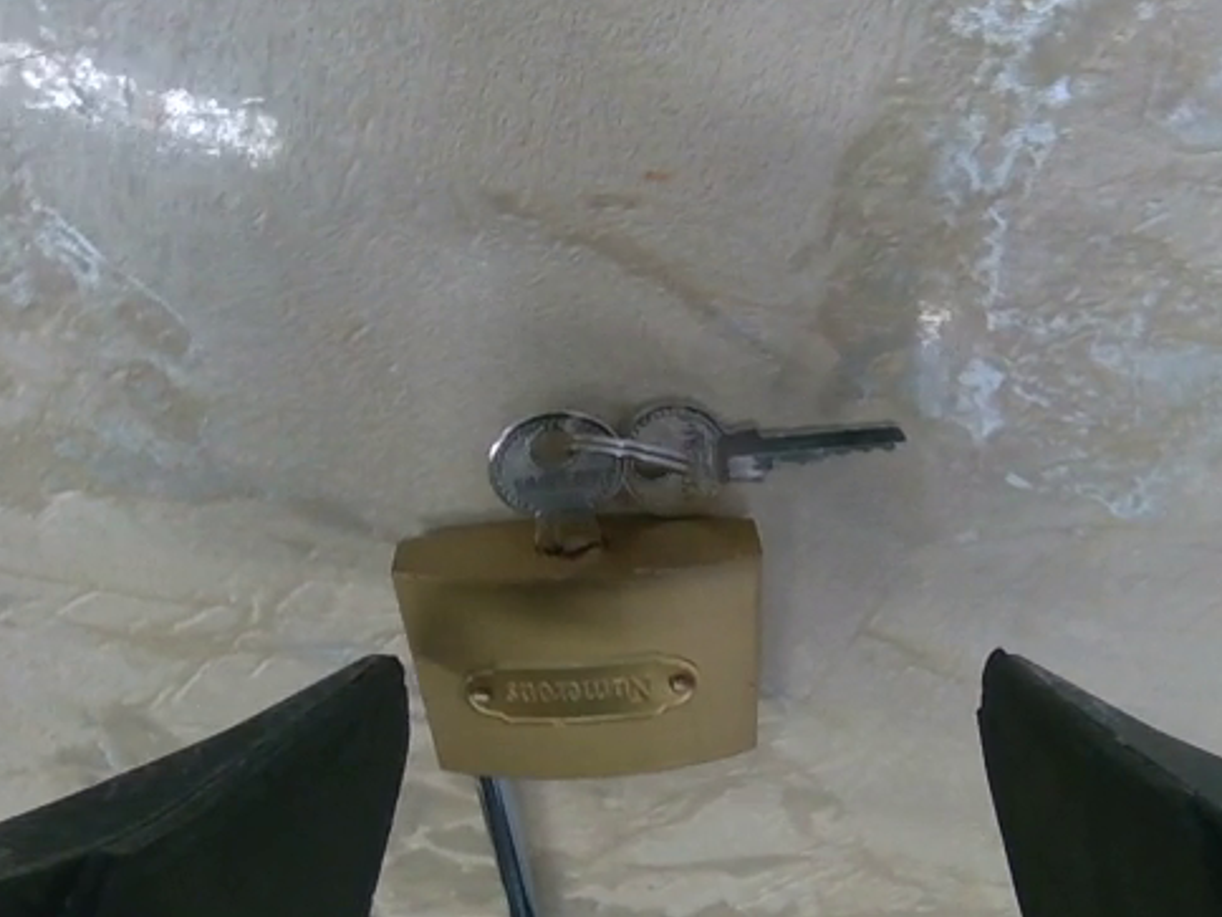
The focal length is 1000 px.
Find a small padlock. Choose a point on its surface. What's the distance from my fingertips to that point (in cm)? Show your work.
Where the fingertips would meet: pixel (692, 678), depth ≈ 14.9 cm
Small padlock: pixel (607, 658), depth ≈ 15.8 cm
Ahead = object depth − fingertip depth = 15.8 − 14.9 = 0.9 cm
Right of the fingertips ≈ -1.4 cm
Down from the fingertips ≈ -0.2 cm
Total distance = √(ahead² + right² + down²) = √(0.9² + (-1.4)² + (-0.2)²) = 1.7 cm
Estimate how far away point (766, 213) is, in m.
0.134
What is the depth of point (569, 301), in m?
0.140
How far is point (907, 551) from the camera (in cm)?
16.9
